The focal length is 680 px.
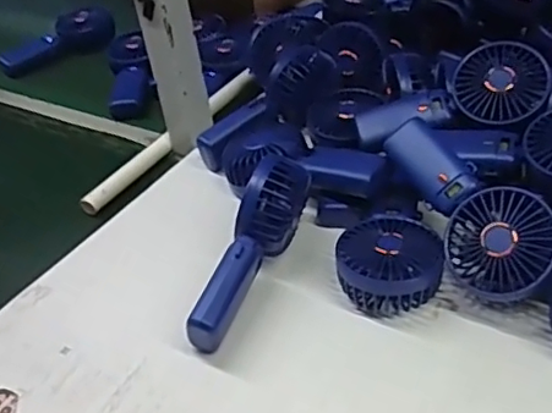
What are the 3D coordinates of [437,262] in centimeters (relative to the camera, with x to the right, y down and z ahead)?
(12.7, 4.4, 53.2)

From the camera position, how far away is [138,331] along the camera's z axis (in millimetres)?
564

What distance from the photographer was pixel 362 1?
96.8cm

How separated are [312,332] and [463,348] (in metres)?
0.12

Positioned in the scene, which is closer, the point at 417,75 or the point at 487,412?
the point at 487,412

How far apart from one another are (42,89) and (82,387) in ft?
2.40

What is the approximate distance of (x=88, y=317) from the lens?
0.58 metres

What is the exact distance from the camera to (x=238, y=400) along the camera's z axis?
0.51m

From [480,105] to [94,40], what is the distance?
730 millimetres

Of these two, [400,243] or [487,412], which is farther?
[400,243]

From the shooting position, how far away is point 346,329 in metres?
0.54

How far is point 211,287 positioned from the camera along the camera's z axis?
1.749 feet

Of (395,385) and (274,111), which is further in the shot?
(274,111)

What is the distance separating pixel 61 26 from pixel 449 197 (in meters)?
0.78

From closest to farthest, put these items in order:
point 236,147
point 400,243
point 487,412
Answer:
1. point 487,412
2. point 400,243
3. point 236,147

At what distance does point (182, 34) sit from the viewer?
708mm

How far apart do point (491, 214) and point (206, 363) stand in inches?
9.95

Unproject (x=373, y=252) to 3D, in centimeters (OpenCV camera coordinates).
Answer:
(8.0, 3.7, 55.4)

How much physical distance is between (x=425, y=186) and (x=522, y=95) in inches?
5.35

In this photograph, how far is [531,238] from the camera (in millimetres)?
513

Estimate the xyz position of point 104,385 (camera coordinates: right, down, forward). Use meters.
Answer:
(-0.130, 0.137, 0.527)

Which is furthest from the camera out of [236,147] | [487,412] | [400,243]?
[236,147]

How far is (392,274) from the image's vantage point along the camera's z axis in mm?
540
